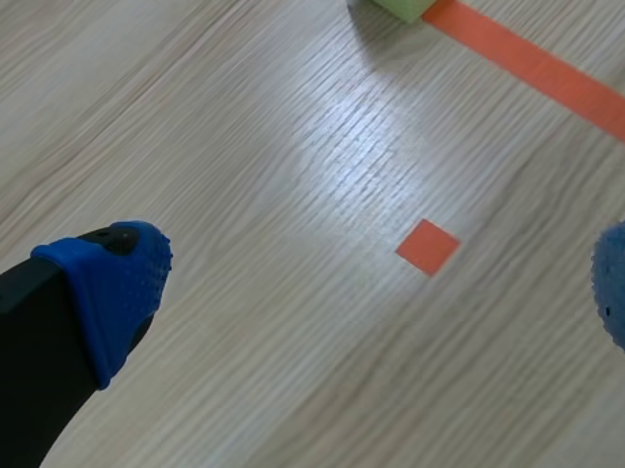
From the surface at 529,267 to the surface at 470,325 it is 0.034 metres.
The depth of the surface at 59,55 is 0.316 metres.
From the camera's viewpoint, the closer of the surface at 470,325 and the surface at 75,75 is the surface at 470,325.
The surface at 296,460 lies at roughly 0.211 metres from the camera.
